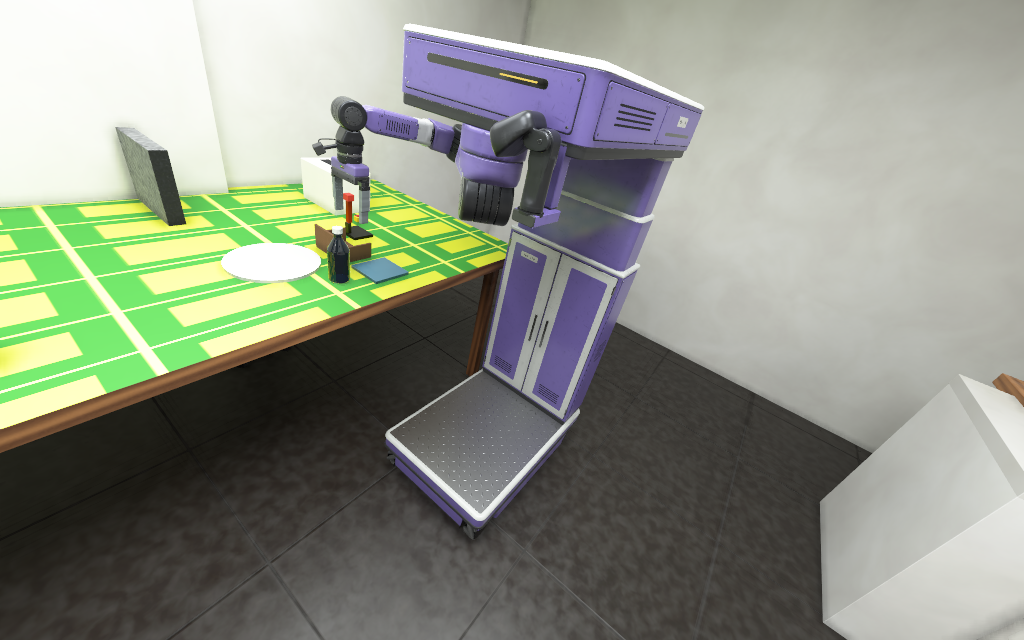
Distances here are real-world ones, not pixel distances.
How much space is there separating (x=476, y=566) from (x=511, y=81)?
145.0 centimetres

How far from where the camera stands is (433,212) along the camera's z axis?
2007 millimetres

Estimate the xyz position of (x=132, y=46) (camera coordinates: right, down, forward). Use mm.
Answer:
(-1267, -913, 1260)

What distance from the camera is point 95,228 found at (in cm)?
121.0

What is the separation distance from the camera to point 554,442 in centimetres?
165.7

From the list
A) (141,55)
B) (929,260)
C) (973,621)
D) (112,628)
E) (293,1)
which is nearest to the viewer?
(112,628)

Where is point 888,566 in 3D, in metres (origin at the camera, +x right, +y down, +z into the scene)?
(1.254, 0.821, 1.258)

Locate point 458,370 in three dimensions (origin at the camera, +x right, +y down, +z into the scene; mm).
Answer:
(-306, 289, 2160)

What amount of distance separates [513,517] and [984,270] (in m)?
2.486

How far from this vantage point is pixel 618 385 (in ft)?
7.706

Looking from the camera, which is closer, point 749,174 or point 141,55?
point 141,55

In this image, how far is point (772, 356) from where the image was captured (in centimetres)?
245.1

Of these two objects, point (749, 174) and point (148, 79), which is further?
point (749, 174)

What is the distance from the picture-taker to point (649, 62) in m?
2.324

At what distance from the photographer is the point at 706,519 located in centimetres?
167.2

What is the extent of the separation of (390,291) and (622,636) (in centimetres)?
136.7

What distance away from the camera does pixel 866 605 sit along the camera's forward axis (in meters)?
1.293

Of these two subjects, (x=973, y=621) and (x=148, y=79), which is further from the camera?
(x=148, y=79)

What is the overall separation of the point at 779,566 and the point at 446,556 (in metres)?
1.365

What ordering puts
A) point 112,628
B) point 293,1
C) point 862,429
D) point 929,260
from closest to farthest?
point 112,628
point 293,1
point 929,260
point 862,429

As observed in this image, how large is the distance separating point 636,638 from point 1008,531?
1.067 metres

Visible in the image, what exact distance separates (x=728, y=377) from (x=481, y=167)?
2552mm

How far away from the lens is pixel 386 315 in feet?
8.087
